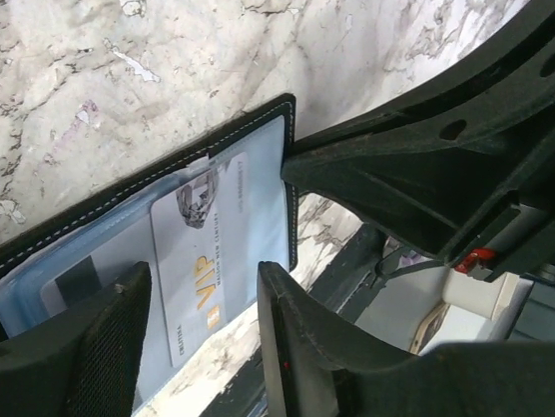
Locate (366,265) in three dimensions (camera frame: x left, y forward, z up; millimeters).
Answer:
(-75, 383, -49)

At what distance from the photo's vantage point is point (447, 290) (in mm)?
755

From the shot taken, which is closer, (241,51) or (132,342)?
(132,342)

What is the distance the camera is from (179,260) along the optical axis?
163mm

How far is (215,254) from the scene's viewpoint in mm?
181

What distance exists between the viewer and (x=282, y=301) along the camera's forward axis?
4.12 inches

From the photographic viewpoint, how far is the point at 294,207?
0.752 feet

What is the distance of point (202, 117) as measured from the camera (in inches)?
6.25

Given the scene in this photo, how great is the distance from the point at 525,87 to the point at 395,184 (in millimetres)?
62

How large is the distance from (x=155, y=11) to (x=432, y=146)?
103mm

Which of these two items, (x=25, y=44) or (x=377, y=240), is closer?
(x=25, y=44)

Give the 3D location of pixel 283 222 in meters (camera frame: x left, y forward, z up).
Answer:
(-0.003, 0.224, -0.007)

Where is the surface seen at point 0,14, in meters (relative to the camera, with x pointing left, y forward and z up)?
(0.064, 0.093, 0.045)

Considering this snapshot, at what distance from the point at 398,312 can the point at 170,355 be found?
44.7 centimetres

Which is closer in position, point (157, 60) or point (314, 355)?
point (314, 355)

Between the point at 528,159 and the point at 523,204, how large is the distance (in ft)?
0.062

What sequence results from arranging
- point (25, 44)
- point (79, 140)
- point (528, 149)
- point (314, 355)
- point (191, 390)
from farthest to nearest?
point (191, 390) > point (528, 149) > point (79, 140) > point (25, 44) > point (314, 355)

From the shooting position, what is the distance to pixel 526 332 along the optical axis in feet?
7.938

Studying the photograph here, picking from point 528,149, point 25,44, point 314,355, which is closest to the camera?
point 314,355

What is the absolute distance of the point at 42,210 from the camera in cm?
11.8

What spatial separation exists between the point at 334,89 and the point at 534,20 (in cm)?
9.6

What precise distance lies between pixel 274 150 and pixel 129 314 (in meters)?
0.110

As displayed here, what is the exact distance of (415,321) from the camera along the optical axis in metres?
0.701
